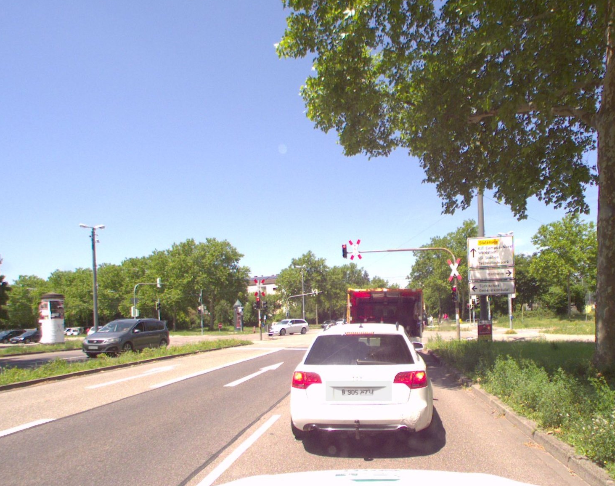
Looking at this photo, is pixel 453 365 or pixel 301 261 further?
pixel 301 261

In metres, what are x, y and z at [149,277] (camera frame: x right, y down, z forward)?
(-28.03, 6.66, 78.48)

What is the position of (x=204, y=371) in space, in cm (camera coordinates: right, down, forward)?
(-303, 379, 1223)

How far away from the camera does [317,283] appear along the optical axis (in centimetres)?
7632

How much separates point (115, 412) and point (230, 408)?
1.86 meters

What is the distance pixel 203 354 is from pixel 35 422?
39.7ft

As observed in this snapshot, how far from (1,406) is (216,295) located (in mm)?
72207

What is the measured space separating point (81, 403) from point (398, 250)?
19.5 meters

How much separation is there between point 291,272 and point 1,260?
140 feet

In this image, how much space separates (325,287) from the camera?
7781 centimetres

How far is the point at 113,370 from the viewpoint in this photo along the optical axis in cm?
1347

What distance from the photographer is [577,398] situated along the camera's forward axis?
4.53m

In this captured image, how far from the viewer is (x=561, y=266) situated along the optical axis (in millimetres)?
45038

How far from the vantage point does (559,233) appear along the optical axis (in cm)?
4725

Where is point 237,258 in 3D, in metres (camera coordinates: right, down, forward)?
(-12.00, 3.22, 76.31)

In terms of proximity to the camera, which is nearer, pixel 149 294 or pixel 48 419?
pixel 48 419

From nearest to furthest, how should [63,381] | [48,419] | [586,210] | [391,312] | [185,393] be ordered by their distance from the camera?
[48,419] → [185,393] → [586,210] → [63,381] → [391,312]

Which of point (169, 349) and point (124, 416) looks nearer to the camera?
point (124, 416)

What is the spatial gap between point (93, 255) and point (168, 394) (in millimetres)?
36570

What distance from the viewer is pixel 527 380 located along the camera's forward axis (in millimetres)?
5681

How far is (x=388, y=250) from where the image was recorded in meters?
24.9

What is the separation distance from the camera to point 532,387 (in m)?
5.07

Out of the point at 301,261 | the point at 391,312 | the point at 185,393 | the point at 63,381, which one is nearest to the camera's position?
the point at 185,393
